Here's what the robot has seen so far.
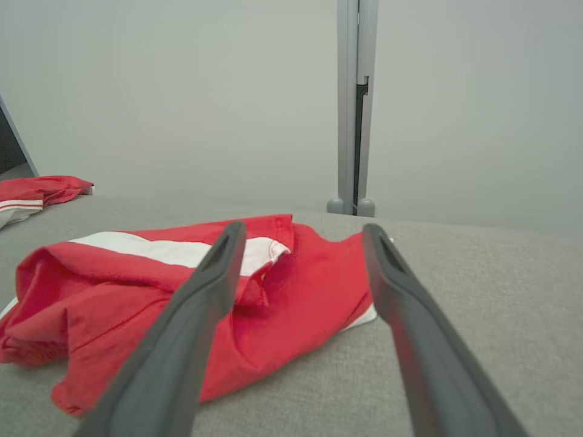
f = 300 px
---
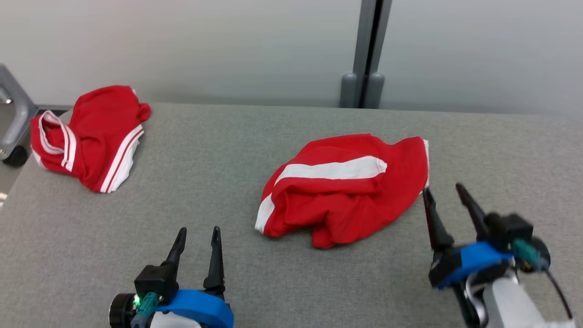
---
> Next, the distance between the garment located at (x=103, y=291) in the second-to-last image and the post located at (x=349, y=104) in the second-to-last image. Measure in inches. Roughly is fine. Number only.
21
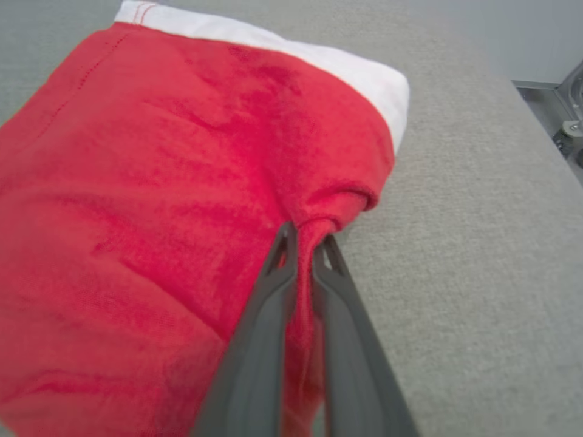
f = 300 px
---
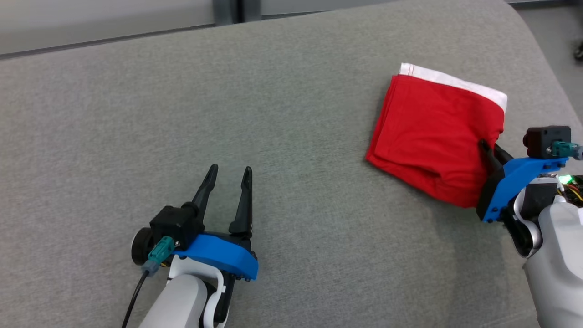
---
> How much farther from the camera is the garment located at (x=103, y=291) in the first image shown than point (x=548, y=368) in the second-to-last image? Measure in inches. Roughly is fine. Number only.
3
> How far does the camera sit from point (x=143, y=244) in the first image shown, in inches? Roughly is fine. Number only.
10
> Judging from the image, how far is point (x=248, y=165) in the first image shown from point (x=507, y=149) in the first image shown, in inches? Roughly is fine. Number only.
21
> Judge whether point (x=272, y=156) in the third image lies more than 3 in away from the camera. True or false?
true
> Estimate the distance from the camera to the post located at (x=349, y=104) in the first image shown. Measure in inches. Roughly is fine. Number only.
23
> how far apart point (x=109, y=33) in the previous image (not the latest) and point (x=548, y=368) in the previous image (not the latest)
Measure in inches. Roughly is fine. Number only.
11
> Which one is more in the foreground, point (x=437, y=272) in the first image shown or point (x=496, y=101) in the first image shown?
point (x=437, y=272) in the first image shown
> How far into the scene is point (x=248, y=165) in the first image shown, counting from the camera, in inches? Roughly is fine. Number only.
28
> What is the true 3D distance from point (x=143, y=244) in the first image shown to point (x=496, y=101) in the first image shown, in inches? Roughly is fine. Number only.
23
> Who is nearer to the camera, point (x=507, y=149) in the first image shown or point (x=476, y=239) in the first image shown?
point (x=476, y=239) in the first image shown
